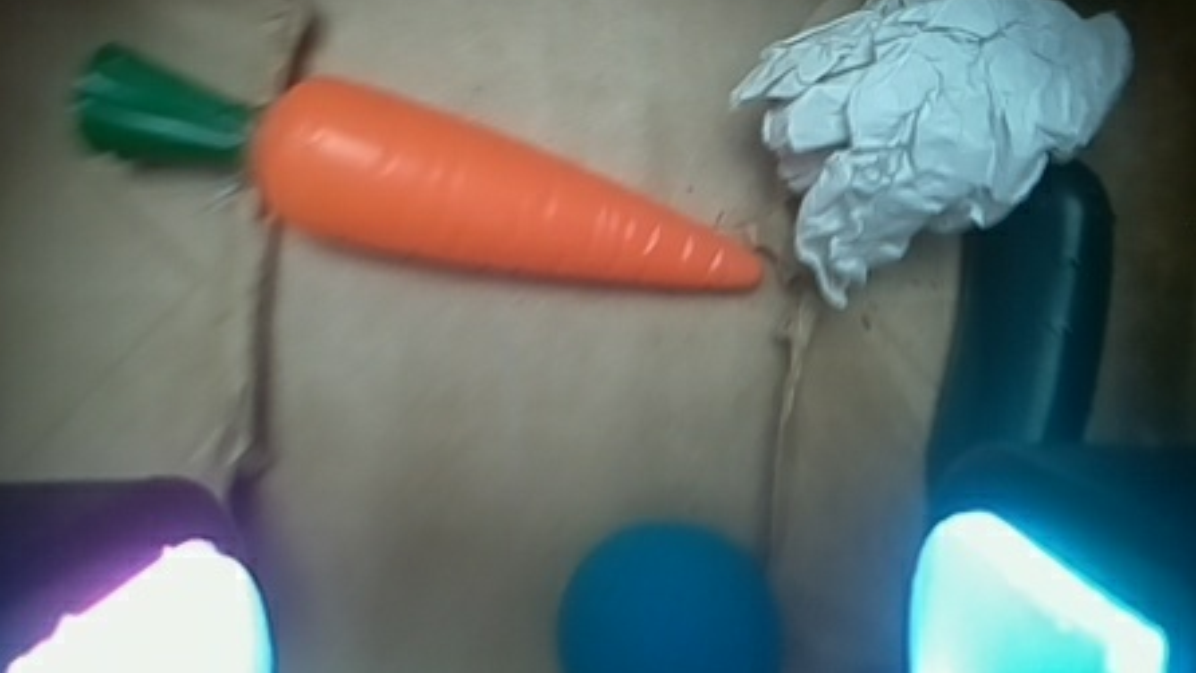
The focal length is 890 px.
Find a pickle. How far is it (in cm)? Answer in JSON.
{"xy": [1025, 309], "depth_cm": 15.8}
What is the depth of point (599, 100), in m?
0.172
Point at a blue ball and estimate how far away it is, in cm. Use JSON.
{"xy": [666, 636], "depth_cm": 14.4}
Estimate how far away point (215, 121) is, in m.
0.155
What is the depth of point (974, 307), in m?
0.166
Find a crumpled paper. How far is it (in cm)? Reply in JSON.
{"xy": [929, 108], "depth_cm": 12.7}
